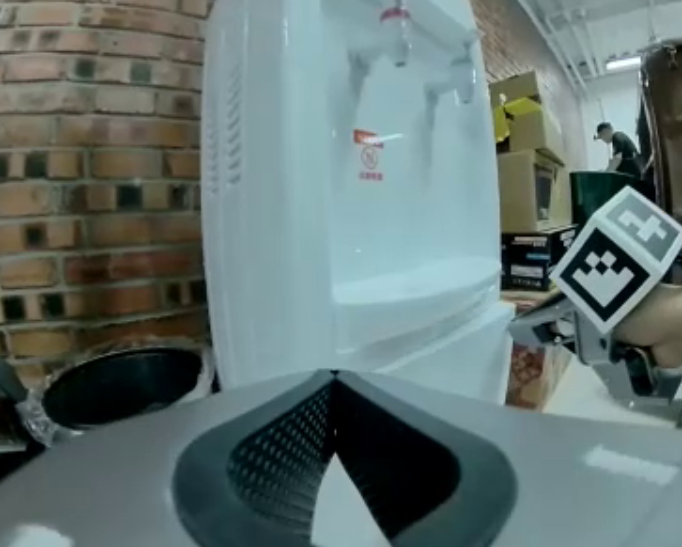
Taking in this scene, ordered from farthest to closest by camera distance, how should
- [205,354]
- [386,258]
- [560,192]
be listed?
[560,192], [205,354], [386,258]

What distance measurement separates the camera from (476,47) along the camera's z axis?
0.278 m

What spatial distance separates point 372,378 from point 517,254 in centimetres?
80.5

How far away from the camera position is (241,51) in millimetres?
196

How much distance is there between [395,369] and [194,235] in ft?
1.437

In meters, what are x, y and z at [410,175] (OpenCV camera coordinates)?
(0.067, -0.092, 0.256)

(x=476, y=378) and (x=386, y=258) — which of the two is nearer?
(x=386, y=258)

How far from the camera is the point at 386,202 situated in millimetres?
240

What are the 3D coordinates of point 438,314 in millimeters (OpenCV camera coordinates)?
(80, 35, 229)

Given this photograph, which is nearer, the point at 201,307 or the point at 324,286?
the point at 324,286

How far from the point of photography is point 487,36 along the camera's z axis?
118.3 cm

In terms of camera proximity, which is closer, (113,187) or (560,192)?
(113,187)

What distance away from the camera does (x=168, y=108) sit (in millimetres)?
415

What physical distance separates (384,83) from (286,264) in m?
0.193

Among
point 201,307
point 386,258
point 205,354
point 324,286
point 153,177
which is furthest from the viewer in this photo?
point 201,307

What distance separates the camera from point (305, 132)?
0.154 m

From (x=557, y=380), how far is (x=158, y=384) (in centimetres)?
97.9

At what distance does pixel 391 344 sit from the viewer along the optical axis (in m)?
0.213

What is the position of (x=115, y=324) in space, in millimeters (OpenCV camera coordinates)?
(-394, 101, 421)

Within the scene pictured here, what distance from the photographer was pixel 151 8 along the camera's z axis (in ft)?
1.119

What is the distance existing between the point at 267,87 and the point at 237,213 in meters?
0.111

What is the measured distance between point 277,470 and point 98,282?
50.6cm

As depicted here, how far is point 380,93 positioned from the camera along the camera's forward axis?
0.222 metres
